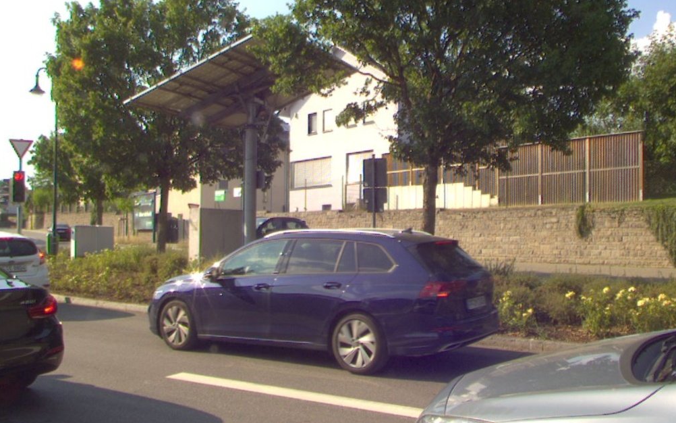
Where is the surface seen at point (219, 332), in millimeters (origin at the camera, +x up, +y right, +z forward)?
(-1389, -1409, 7876)

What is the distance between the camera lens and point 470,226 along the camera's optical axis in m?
27.1

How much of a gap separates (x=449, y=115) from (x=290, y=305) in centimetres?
511

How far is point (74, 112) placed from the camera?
18.0 meters

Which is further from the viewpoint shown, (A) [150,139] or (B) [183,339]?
(A) [150,139]

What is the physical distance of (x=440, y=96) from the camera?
1095 cm

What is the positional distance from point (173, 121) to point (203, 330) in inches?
486

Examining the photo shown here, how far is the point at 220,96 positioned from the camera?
1514 centimetres

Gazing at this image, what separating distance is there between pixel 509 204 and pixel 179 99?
1729 centimetres

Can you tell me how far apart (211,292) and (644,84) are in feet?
55.3

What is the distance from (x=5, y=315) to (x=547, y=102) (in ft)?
25.7

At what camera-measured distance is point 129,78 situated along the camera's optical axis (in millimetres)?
18471

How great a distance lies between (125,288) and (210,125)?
15.3 feet

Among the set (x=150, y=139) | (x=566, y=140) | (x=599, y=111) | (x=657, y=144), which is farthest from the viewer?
(x=657, y=144)

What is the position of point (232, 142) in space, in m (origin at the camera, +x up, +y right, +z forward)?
(1.90, -3.01, 18.95)

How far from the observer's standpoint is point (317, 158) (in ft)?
139

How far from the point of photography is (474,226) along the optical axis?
2689 cm

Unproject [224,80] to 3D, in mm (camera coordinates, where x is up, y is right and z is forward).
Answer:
(2791, -2505, 14758)

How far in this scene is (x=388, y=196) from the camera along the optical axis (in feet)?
46.7

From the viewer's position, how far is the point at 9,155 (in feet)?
81.6

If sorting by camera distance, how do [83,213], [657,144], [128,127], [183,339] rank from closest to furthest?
[183,339]
[128,127]
[657,144]
[83,213]

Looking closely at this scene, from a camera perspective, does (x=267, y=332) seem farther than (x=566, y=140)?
No

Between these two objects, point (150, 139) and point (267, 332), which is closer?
point (267, 332)
